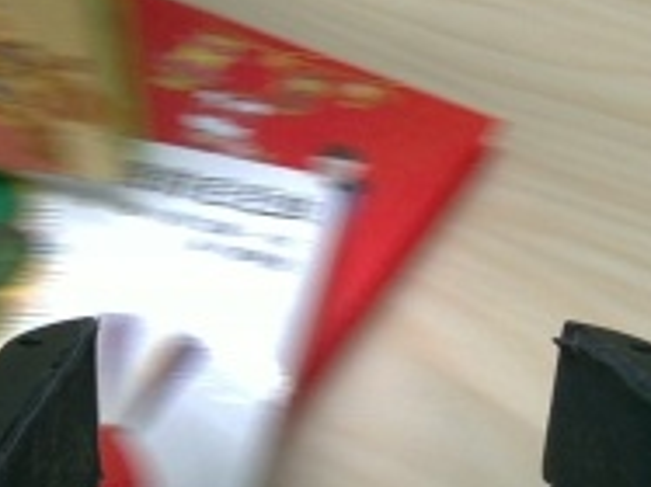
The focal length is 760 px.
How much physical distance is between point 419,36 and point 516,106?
3.9cm

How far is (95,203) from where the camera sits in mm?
149

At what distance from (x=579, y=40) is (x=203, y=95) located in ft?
0.373

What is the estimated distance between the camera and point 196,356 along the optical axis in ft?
0.419

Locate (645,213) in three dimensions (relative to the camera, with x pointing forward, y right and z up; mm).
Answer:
(188, 75, 6)

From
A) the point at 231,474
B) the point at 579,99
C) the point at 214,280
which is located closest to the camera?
the point at 231,474

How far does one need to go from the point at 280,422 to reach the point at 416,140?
0.251ft

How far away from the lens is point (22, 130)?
0.140 metres

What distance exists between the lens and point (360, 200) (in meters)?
0.171

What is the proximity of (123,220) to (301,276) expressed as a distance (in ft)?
0.122

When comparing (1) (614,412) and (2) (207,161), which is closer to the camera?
(1) (614,412)

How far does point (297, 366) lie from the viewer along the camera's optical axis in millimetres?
143

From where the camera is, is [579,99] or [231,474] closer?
[231,474]

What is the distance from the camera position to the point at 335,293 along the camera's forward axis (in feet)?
0.504

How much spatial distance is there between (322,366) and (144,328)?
4.0cm

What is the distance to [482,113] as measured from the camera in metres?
0.210

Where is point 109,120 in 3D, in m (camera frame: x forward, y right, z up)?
(0.138, -0.040, 0.023)

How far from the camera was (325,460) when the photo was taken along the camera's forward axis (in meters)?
0.141

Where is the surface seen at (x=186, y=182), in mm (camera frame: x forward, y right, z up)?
(155, -29, 12)

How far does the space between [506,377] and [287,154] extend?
0.070m

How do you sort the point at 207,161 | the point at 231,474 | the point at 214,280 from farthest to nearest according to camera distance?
1. the point at 207,161
2. the point at 214,280
3. the point at 231,474

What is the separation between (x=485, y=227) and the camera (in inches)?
7.18

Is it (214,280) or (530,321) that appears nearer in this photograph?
(214,280)
